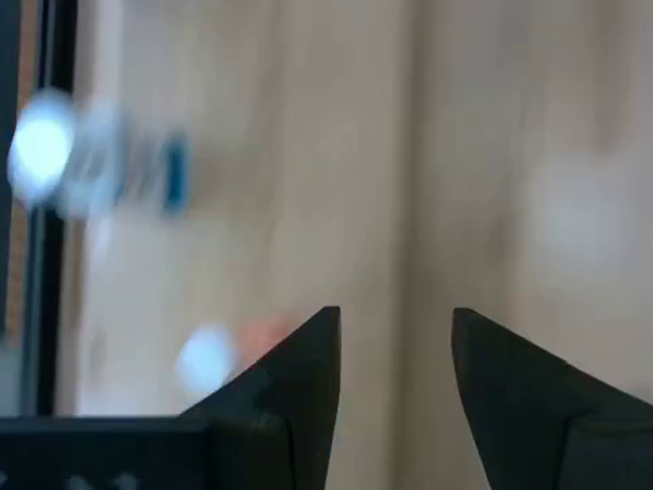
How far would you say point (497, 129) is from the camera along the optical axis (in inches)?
10.24

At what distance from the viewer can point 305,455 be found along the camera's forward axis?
0.067 metres

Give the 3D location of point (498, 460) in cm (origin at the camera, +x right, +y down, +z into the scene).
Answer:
(3.1, 3.9, 7.7)

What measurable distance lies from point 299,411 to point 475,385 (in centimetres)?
4.1

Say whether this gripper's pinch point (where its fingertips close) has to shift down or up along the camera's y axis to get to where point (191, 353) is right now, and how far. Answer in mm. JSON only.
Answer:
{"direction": "down", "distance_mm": 30}

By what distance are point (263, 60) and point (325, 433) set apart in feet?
0.776

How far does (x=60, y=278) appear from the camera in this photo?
37.8cm

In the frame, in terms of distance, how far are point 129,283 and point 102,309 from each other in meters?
0.085

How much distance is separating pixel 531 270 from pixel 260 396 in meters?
0.229

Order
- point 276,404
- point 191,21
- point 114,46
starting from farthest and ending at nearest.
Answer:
point 114,46
point 191,21
point 276,404

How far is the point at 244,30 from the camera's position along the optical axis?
271mm

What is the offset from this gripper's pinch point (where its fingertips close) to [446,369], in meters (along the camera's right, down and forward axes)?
(0.057, 0.057, 0.159)

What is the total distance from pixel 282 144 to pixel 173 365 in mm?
154

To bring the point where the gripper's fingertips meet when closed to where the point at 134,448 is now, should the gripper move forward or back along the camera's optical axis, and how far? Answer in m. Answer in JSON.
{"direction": "back", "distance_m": 0.072}

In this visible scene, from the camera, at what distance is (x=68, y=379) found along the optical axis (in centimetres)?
37.5

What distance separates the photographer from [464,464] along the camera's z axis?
263 millimetres

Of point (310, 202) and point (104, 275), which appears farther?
point (104, 275)

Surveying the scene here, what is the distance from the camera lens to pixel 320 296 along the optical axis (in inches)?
9.89

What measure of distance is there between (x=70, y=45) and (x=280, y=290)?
0.945 ft

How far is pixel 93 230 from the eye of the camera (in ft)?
1.208

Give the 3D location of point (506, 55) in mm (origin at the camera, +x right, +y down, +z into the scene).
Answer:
(109, -115, 259)

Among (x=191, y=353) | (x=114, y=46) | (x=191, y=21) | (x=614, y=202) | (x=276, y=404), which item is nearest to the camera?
(x=276, y=404)

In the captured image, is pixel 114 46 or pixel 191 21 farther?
pixel 114 46

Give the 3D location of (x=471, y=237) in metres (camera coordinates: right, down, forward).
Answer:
(0.089, -0.005, 0.264)

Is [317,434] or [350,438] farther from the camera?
[350,438]

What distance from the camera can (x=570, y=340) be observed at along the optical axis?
24.3cm

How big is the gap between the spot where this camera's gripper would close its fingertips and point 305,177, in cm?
16.2
